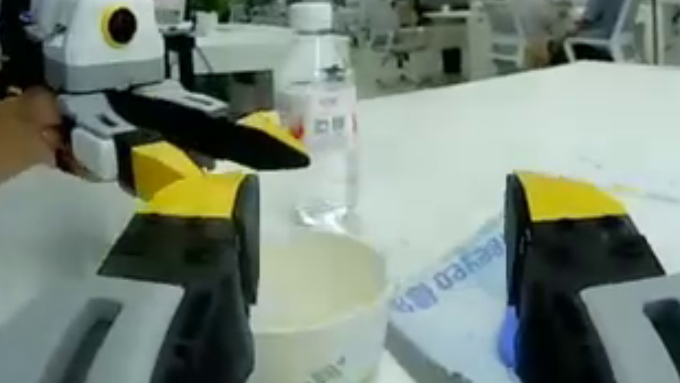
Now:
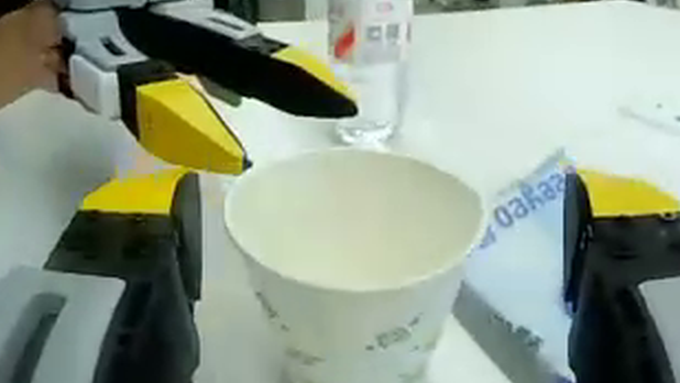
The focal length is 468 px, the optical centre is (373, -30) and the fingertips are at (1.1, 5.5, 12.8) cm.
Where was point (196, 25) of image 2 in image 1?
[174, 102]
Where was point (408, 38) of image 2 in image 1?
[354, 128]
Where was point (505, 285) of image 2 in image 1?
[440, 335]
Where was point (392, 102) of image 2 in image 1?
[344, 186]
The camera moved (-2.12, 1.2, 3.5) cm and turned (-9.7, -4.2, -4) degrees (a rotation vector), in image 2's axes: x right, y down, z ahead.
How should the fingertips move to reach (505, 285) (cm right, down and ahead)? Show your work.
In image 1: (440, 335)
Lens distortion: too large to triangulate
Depth by eye ≈ 16.1 cm
Right of the camera ≈ 5.6 cm
Down from the camera ≈ 13.5 cm
From the fingertips = (right, down, depth) − fingertips = (5.6, 13.5, 16.1) − (1.1, 5.5, 12.8) = (4.5, 8.0, 3.3) cm
Between the fingers? no
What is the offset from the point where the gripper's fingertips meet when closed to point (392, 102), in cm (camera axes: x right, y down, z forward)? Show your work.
In image 1: (344, 186)
Lens distortion: too large to triangulate
Depth by eye ≈ 33.2 cm
Right of the camera ≈ 1.4 cm
Down from the camera ≈ 9.6 cm
From the fingertips = (right, down, depth) − fingertips = (1.4, 9.6, 33.2) − (1.1, 5.5, 12.8) = (0.3, 4.1, 20.4) cm
Between the fingers? no
